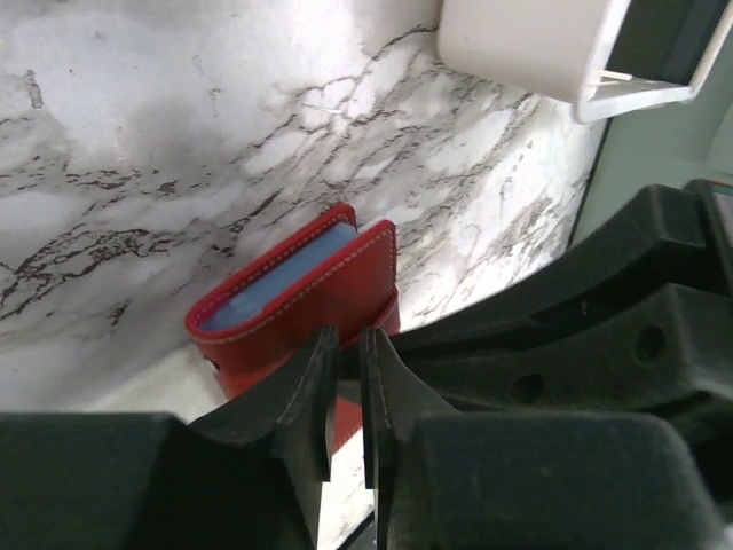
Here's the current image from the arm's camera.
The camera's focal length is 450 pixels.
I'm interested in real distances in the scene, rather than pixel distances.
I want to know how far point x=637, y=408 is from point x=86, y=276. Roughly 127 mm
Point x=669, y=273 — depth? Roughly 102 mm
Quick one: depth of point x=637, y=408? Roughly 89 mm
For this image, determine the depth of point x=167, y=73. Roughly 103 mm
